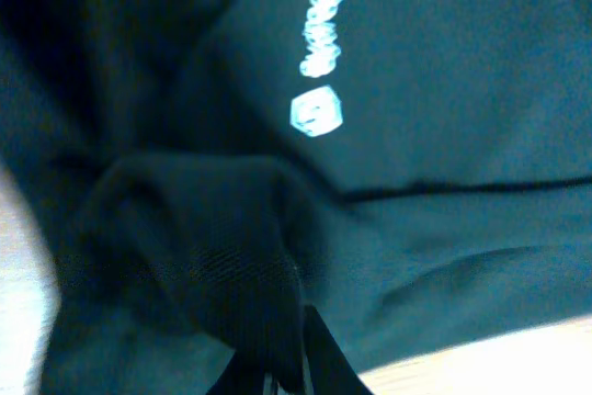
The side of the gripper that the black garment at (429, 223) is on is the right.
The forward distance from the fingertips along the gripper's pointing direction to the black garment at (429, 223) is 0.106m.
